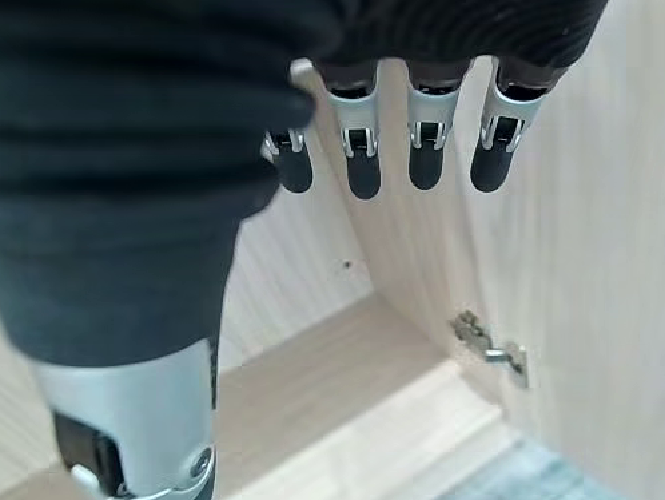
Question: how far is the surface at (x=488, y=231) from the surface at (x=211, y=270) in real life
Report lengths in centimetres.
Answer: ~30 cm

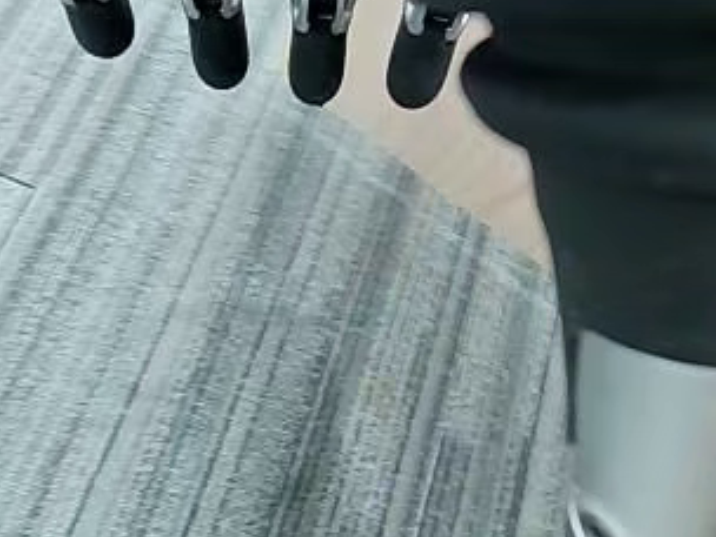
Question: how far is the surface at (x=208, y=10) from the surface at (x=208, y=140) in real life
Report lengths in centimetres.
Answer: ~35 cm

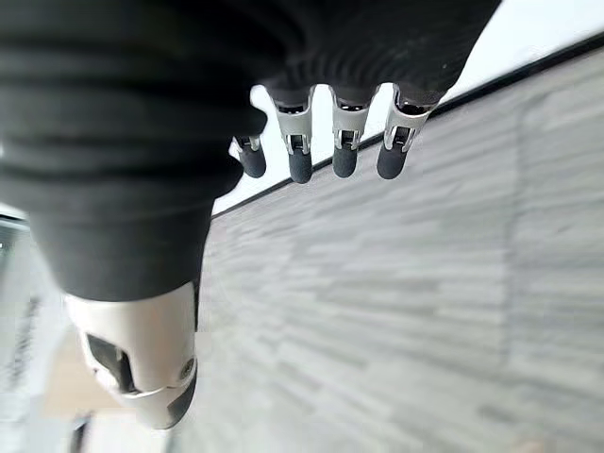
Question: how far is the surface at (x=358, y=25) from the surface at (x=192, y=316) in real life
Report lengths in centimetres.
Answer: ~10 cm

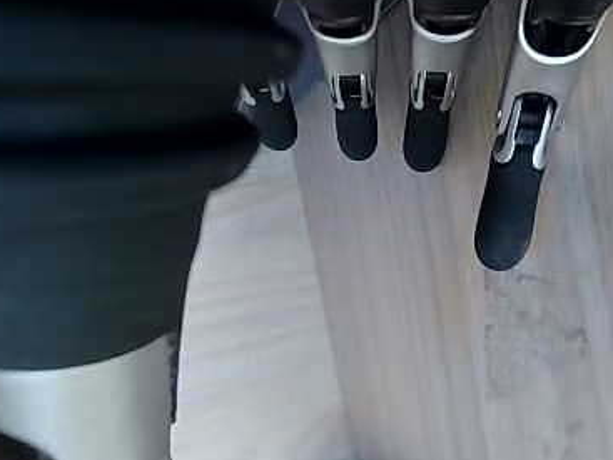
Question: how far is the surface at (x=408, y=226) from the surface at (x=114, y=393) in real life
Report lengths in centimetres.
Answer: ~18 cm

